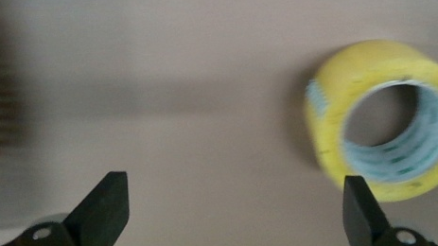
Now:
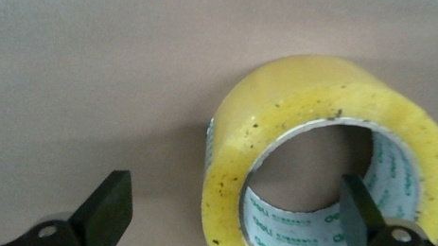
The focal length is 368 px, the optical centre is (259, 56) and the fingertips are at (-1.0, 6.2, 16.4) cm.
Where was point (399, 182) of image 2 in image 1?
[437, 125]
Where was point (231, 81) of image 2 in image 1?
[324, 55]
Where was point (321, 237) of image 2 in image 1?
[382, 159]
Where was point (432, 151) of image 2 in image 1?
out of view
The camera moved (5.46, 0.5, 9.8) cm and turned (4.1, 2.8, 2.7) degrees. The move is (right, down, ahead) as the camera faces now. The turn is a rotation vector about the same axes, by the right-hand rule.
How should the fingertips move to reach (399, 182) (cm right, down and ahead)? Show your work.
Match in image 1: (437, 125)
Lens distortion: small
Without the rotation = (437, 125) rotated by (-4.1, -2.8, -2.7) degrees = (421, 143)
Shift in y = 143 - 182 = -39 px
Pixels from centre = 143 - 56 = 87 px
Depth = (focal length · move down - pixels from centre · move ahead) / shift = (368 · 0.5 - 87 · 9.8) / (-39) = (184 - 852.6) / (-39) = -668.6 / (-39) = 17.1 cm
Right of the camera = (x - centre x) · depth / focal length = (399 - 259) · 17.1 / 368 = 6.5 cm
Down from the camera = (y - centre y) · depth / focal length = (182 - 56) · 17.1 / 368 = 5.9 cm
Offset = (right, down, depth) - fingertips = (6.5, 5.9, 17.1) - (-1.0, 6.2, 16.4) = (7.5, -0.3, 0.7) cm
If I closed now, would that point be between the fingertips? no
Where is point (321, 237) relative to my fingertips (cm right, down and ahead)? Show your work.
Match in image 1: (382, 159)
Lens distortion: small
Without the rotation = (382, 159) rotated by (-4.1, -2.8, -2.7) degrees = (370, 181)
Shift in y = 181 - 237 = -56 px
Pixels from centre = 181 - 56 = 125 px
Depth = (focal length · move down - pixels from centre · move ahead) / shift = (368 · 0.5 - 125 · 9.8) / (-56) = (184 - 1225) / (-56) = -1041 / (-56) = 18.6 cm
Right of the camera = (x - centre x) · depth / focal length = (321 - 259) · 18.6 / 368 = 3.1 cm
Down from the camera = (y - centre y) · depth / focal length = (237 - 56) · 18.6 / 368 = 9.1 cm
Offset = (right, down, depth) - fingertips = (3.1, 9.1, 18.6) - (-1.0, 6.2, 16.4) = (4.1, 2.9, 2.2) cm
If I closed now, would that point be between the fingertips? no
